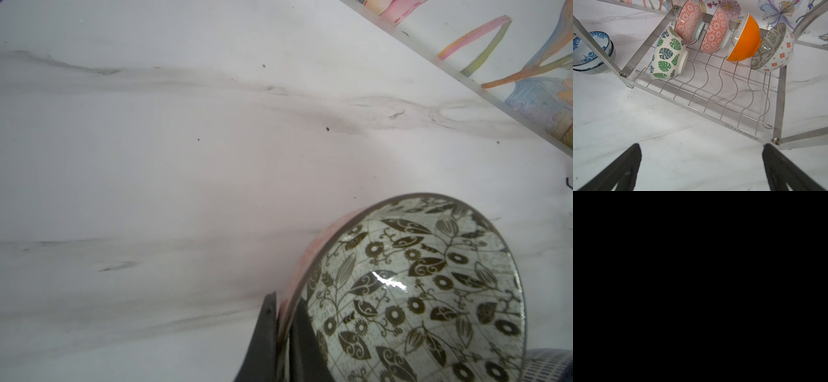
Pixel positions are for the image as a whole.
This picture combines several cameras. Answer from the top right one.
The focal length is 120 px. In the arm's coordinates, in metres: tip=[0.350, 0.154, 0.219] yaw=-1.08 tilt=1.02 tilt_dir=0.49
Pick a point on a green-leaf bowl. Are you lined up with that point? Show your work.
Green-leaf bowl: pixel (668, 55)
Spot straight below the gripper: (701, 159)
Error right in the picture ≈ -0.066 m
Error up in the picture ≈ 0.161 m
Picture right, in the arm's axes = (cos(yaw), sin(yaw)) = (cos(-1.08), sin(-1.08)) = (0.471, -0.882)
Picture up, in the arm's axes = (-sin(yaw), cos(yaw)) = (0.882, 0.471)
Move = error right × picture right + error up × picture up = -0.066 × (0.471, -0.882) + 0.161 × (0.882, 0.471) = (0.111, 0.134) m
Target = tip + move = (0.350, 0.154) + (0.111, 0.134) = (0.461, 0.288) m
Distance to move = √(0.111² + 0.134²) = 0.174 m
Lined up (within 0.02 m)? 0.174 ≥ 0.02, so no
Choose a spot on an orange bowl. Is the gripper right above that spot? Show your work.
Orange bowl: pixel (746, 39)
Spot straight below the gripper: (701, 159)
Error right in the picture ≈ 0.096 m
Error up in the picture ≈ 0.208 m
Picture right, in the arm's axes = (cos(yaw), sin(yaw)) = (cos(-1.08), sin(-1.08)) = (0.471, -0.882)
Picture up, in the arm's axes = (-sin(yaw), cos(yaw)) = (0.882, 0.471)
Move = error right × picture right + error up × picture up = 0.096 × (0.471, -0.882) + 0.208 × (0.882, 0.471) = (0.229, 0.013) m
Target = tip + move = (0.350, 0.154) + (0.229, 0.013) = (0.579, 0.167) m
Distance to move = √(0.229² + 0.013²) = 0.229 m
Lined up (within 0.02 m)? 0.229 ≥ 0.02, so no
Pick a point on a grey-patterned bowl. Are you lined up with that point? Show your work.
Grey-patterned bowl: pixel (776, 49)
Spot straight below the gripper: (701, 159)
Error right in the picture ≈ 0.154 m
Error up in the picture ≈ 0.182 m
Picture right, in the arm's axes = (cos(yaw), sin(yaw)) = (cos(-1.08), sin(-1.08)) = (0.471, -0.882)
Picture up, in the arm's axes = (-sin(yaw), cos(yaw)) = (0.882, 0.471)
Move = error right × picture right + error up × picture up = 0.154 × (0.471, -0.882) + 0.182 × (0.882, 0.471) = (0.233, -0.050) m
Target = tip + move = (0.350, 0.154) + (0.233, -0.050) = (0.583, 0.104) m
Distance to move = √(0.233² + (-0.050)²) = 0.238 m
Lined up (within 0.02 m)? 0.238 ≥ 0.02, so no
